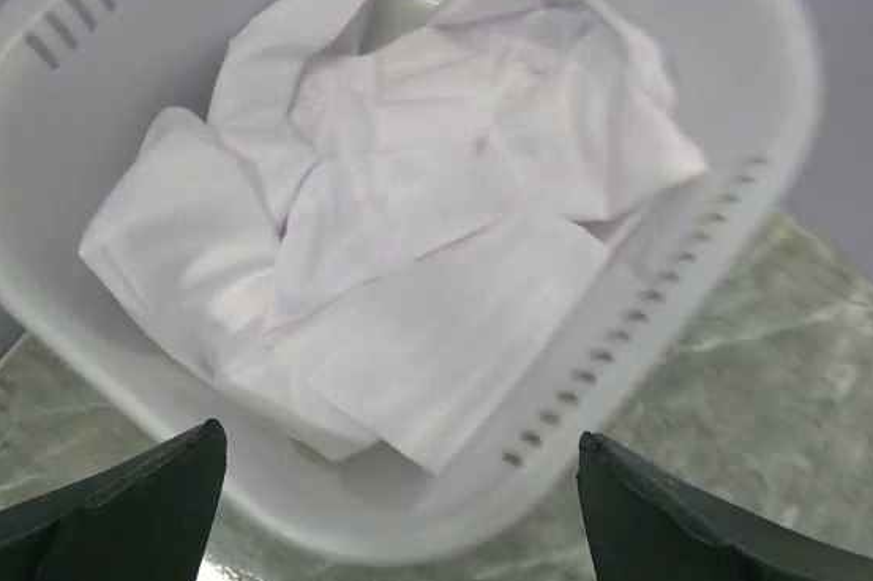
Can you see if the white perforated plastic laundry basket @ (59, 89) is left of the fingertips?
Answer: yes
Say how far the tool tip is from the white cloth @ (423, 171). (Unit: inches) A rough figure will do.
Answer: approx. 10 in
remaining fingertip advance to the white perforated plastic laundry basket @ (59, 89), in inches? A rough figure will do.
Answer: approx. 7 in
